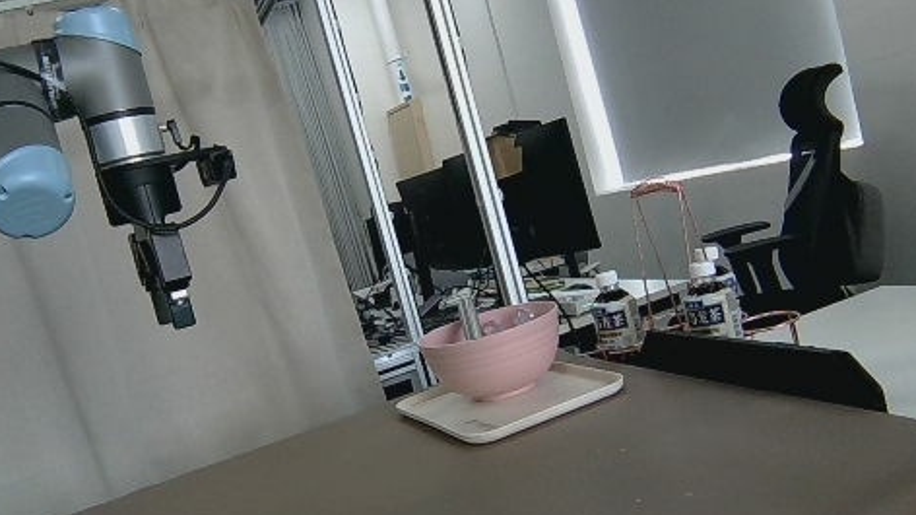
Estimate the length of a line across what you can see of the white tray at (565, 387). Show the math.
Actual size: about 25.4 cm
Opposite edges: (423, 423), (621, 381)
Size in the image = sqrt((621 - 423)^2 + (423 - 381)^2) = 202 px
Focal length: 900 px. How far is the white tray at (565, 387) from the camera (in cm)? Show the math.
Depth = focal length * actual size / size in the image = 900 * 25.4 / 202 = 113.2 cm
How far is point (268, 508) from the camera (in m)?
1.023
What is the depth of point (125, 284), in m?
1.846
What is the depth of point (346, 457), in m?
1.146
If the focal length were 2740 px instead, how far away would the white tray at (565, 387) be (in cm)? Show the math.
Depth = focal length * actual size / size in the image = 2740 * 25.4 / 202 = 344.5 cm
